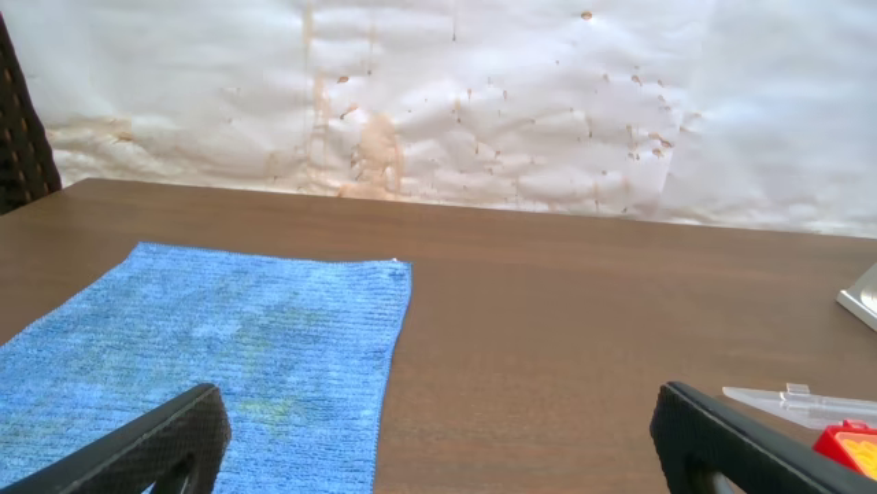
Please report the distance between the fingertips and the cloth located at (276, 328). (Unit: cm)
30.8 centimetres
